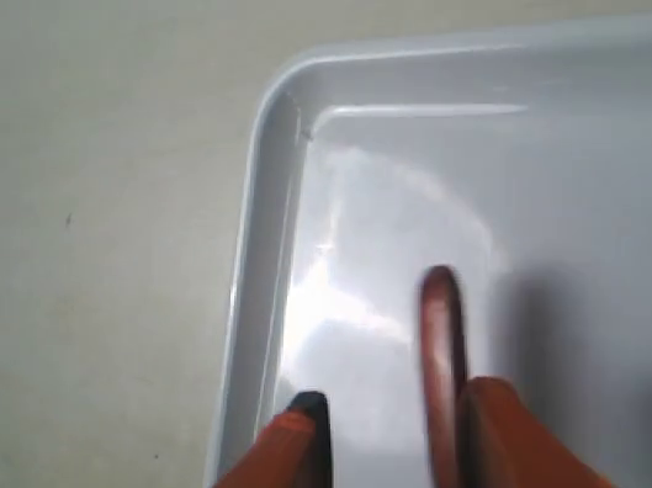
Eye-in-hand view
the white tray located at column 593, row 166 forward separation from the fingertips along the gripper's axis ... 1.7 inches
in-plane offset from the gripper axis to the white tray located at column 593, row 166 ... Right: 1.8 inches / up: 1.8 inches
